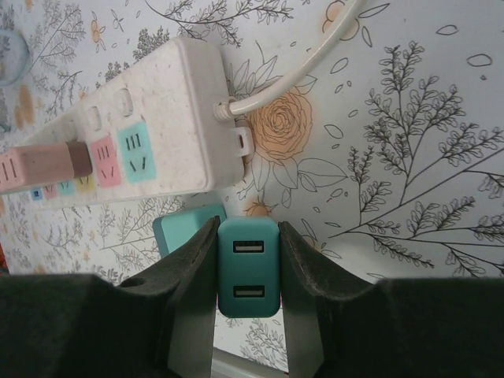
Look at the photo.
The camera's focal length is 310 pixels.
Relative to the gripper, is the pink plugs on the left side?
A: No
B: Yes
B
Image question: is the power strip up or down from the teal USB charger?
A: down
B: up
B
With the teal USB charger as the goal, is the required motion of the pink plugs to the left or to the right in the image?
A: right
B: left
A
